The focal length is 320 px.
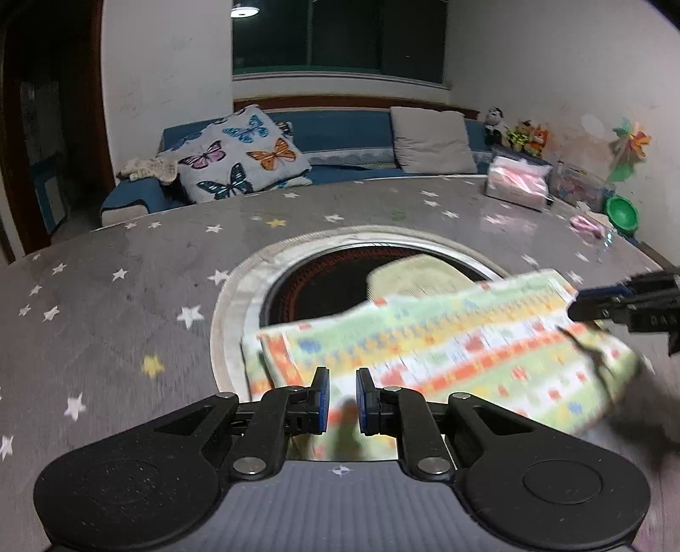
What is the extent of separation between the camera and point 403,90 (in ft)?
7.558

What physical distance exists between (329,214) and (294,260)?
4.87 inches

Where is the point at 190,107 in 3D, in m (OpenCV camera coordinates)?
(-0.874, -1.106, 1.417)

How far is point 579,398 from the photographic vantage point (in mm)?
163

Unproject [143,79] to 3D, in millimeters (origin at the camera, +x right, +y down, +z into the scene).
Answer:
(-1117, -1233, 1177)

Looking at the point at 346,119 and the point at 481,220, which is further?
the point at 346,119

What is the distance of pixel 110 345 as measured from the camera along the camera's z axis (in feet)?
0.706

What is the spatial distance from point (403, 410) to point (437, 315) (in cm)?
15.5

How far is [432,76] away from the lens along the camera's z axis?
2.462m

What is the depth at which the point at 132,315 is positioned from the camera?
247mm

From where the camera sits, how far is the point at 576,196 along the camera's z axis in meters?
1.473

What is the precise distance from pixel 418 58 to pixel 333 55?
2.845ft

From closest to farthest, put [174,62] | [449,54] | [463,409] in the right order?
[463,409] < [174,62] < [449,54]

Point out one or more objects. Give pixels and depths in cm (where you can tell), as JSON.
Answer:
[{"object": "green bowl", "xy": [621, 209]}, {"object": "round dark inset", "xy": [322, 280], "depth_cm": 30.4}]

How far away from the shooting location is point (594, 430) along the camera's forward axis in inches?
5.96

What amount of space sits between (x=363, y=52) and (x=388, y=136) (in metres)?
1.159

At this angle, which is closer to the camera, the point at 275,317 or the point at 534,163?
the point at 275,317

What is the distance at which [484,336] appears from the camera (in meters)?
0.214
